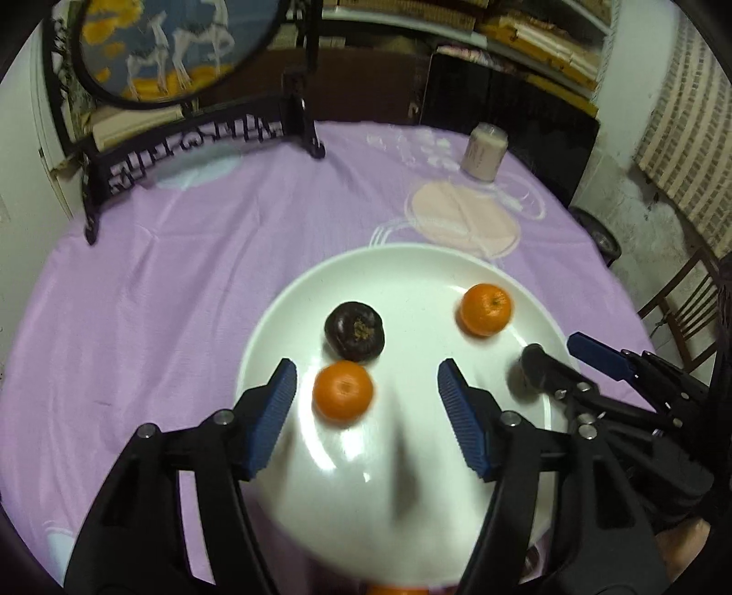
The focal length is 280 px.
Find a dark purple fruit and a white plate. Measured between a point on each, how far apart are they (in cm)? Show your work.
Dark purple fruit: at (355, 331), depth ≈ 18.2 cm
White plate: at (412, 494), depth ≈ 14.5 cm
Gap across the image ≈ 11.1 cm
Depth gap = 18.2 − 14.5 = 3.7 cm
Straight-line distance = √(gap across the image² + depth gap²) = √(11.1² + 3.7²) = 11.7 cm
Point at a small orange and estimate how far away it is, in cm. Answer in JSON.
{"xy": [342, 390], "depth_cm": 15.6}
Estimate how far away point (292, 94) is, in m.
0.35
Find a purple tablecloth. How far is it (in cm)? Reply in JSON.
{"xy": [160, 284], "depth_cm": 21.9}
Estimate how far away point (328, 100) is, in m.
0.88
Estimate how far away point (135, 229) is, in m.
0.25
